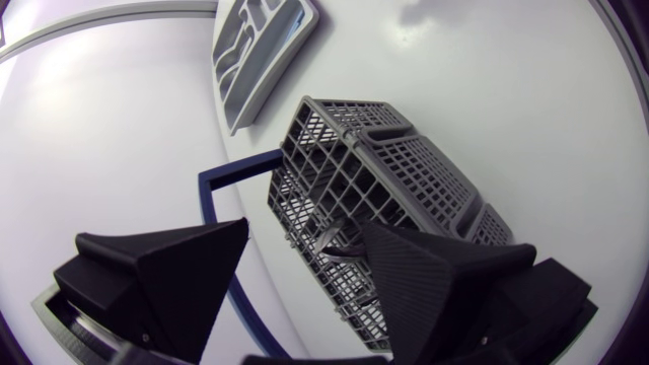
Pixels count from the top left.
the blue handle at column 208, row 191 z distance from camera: 164 mm
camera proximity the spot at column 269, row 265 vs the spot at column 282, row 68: the spot at column 282, row 68
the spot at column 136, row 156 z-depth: 584 mm
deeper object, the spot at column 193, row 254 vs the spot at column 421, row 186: the spot at column 421, row 186
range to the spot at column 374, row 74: 259 mm
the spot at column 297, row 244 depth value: 236 mm
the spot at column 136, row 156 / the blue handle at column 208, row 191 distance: 655 mm
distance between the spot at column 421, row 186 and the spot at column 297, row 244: 145 mm
